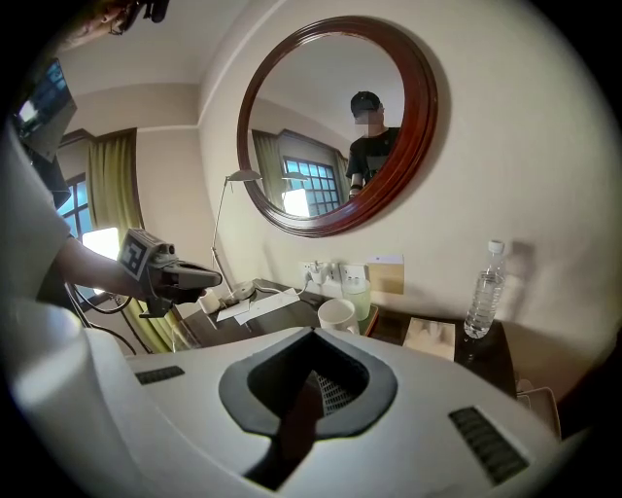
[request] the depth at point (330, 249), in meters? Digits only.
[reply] 0.482
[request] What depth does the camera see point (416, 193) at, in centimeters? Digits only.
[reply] 27.7
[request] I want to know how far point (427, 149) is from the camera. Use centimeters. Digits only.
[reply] 22.1
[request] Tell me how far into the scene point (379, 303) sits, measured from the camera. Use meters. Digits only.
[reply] 0.425
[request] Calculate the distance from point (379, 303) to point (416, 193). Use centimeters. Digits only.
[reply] 33.1
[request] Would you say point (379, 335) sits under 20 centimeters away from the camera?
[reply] no
